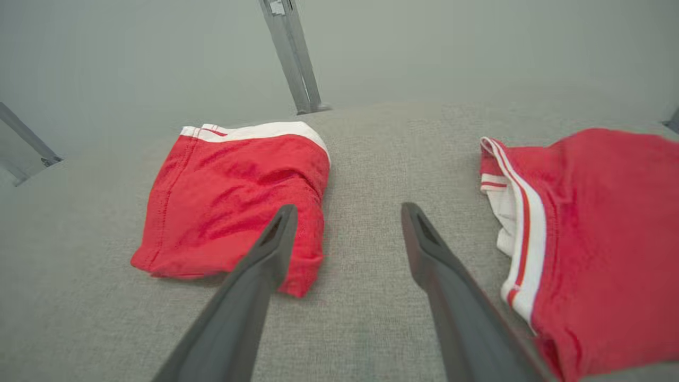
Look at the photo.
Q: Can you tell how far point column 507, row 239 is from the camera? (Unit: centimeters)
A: 17.8 centimetres
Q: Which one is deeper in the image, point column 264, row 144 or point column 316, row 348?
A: point column 264, row 144
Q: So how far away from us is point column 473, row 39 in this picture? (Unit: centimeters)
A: 51.5 centimetres
